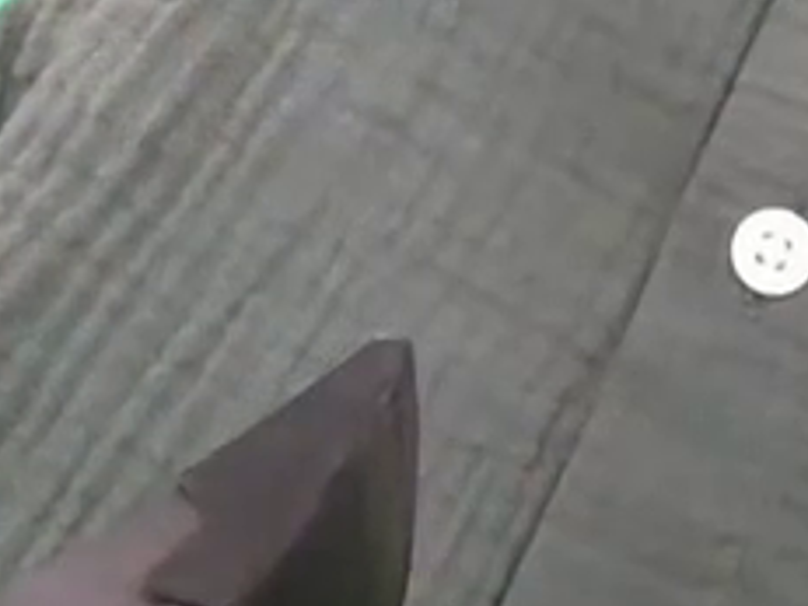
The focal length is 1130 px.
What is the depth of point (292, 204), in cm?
14.7
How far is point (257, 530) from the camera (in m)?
0.068
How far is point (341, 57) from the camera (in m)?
0.156
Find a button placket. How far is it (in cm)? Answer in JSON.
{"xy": [778, 250], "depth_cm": 14.2}
